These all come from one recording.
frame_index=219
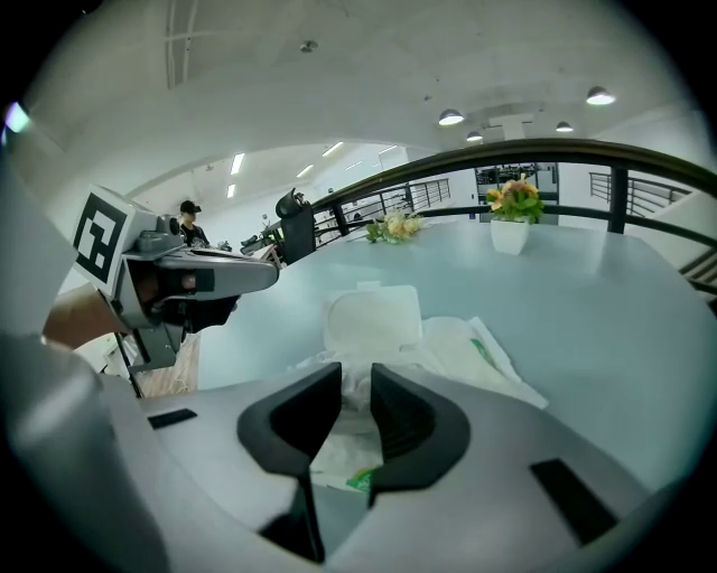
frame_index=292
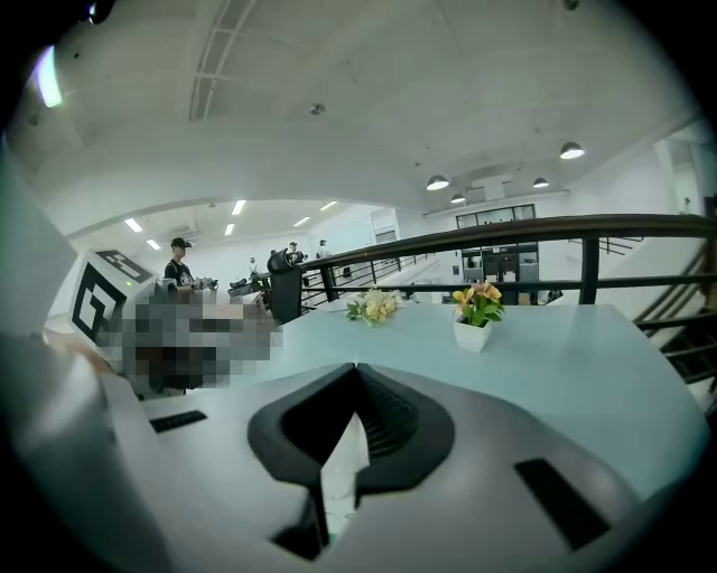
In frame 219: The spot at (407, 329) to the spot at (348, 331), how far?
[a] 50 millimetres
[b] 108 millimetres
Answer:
a
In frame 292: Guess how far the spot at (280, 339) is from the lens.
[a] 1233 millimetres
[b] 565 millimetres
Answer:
b
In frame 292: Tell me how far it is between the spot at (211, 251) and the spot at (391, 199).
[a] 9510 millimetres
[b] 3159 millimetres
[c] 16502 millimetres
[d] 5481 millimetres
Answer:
d
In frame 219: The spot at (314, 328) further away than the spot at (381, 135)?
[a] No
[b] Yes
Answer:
a
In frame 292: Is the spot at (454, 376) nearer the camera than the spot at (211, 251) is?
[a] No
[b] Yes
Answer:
b
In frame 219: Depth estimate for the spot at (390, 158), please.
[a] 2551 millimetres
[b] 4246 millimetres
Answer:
b
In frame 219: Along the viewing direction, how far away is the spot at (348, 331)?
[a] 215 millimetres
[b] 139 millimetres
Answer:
b
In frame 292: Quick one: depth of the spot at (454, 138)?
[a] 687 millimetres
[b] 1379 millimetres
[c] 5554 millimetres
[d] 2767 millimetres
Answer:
d
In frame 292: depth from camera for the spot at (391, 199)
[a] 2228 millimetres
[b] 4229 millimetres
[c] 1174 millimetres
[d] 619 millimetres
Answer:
b
